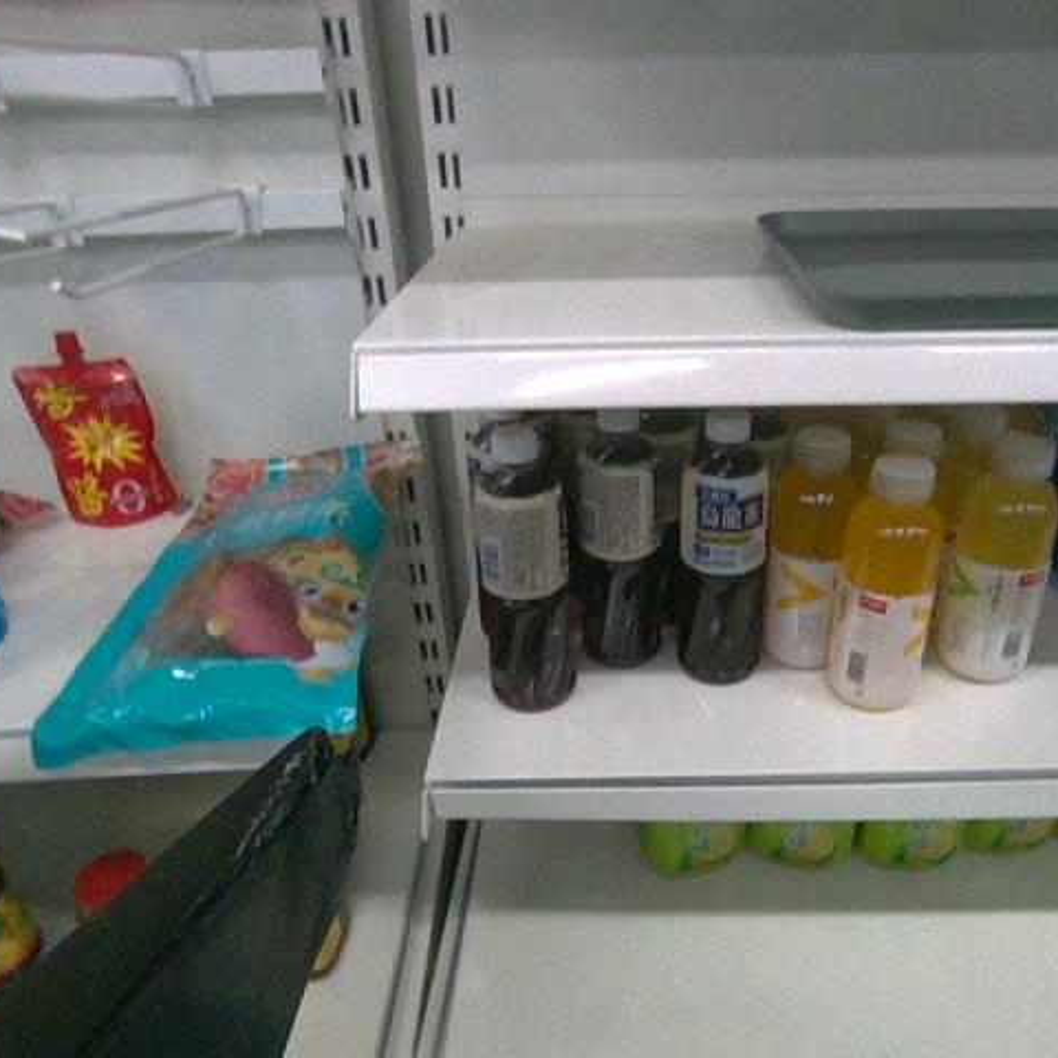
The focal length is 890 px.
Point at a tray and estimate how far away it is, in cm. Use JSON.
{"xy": [865, 258], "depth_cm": 58.6}
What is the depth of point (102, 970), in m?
0.065
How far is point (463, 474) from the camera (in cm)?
85.8
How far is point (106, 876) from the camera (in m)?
0.718
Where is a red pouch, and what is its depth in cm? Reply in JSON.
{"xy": [87, 406], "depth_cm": 77.1}
